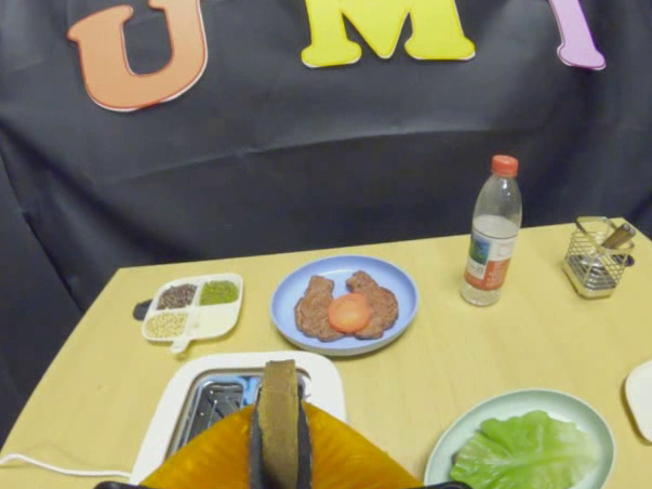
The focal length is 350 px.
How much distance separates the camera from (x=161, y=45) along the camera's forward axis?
1.776ft

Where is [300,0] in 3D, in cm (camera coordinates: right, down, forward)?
(-3.2, -55.7, 52.2)

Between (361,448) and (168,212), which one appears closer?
(361,448)

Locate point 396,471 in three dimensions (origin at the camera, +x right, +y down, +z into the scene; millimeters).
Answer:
(24, 77, 82)

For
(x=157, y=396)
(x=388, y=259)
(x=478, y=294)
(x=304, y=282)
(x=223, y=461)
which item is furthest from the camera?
(x=388, y=259)

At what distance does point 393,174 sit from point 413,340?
1.396 ft

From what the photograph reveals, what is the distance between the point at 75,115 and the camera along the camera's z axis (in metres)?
0.565

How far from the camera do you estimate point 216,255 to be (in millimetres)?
786

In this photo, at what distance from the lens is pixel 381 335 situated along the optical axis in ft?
1.409

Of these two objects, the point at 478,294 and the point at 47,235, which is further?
the point at 47,235

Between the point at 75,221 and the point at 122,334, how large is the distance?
1.360 ft

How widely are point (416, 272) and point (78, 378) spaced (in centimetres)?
58.1

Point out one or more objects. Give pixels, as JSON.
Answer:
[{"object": "plate", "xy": [596, 480]}, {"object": "upright bread slice", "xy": [279, 432]}, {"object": "toaster", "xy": [190, 399]}]

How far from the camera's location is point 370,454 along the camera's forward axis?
93mm

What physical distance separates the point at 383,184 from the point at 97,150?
2.082 feet

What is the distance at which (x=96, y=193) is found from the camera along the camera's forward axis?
2.166 feet

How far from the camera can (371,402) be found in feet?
1.164

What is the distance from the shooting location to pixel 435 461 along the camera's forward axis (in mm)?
249
